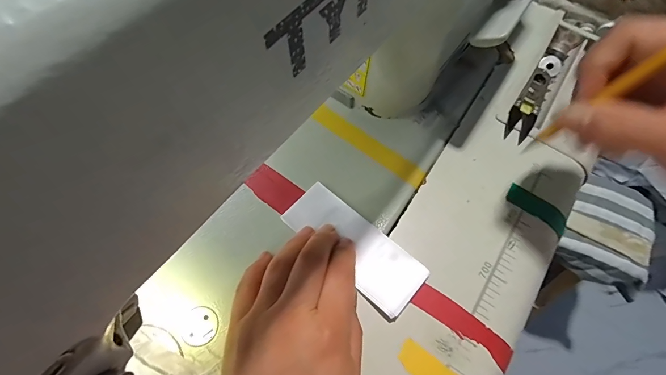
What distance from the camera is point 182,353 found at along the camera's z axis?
0.724ft

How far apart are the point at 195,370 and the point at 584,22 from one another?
47.3 cm

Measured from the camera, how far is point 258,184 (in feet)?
0.893

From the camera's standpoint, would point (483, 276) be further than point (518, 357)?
No

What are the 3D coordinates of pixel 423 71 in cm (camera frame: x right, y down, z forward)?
(7.1, -9.1, 26.6)

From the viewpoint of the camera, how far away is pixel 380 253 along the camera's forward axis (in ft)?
0.804

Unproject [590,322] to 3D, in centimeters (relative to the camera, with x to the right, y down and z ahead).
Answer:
(68.9, 36.0, 90.2)

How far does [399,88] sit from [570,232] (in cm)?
51.6

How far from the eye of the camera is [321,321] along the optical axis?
18.4 cm

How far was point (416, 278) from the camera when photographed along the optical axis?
237 millimetres

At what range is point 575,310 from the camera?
908 mm

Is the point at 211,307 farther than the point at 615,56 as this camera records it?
Yes

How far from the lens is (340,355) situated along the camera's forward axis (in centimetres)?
18.1

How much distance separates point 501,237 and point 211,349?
0.222m

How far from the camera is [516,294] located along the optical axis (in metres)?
0.242

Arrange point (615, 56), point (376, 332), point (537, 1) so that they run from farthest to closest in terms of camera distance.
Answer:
1. point (537, 1)
2. point (376, 332)
3. point (615, 56)

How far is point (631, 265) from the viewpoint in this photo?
1.857 feet

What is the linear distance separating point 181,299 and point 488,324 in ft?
0.699

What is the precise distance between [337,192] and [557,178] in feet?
0.605

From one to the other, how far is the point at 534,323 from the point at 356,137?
89.2 cm

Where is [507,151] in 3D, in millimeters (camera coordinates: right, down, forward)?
(149, -31, 288)

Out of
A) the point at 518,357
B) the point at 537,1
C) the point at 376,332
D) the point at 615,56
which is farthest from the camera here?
the point at 518,357
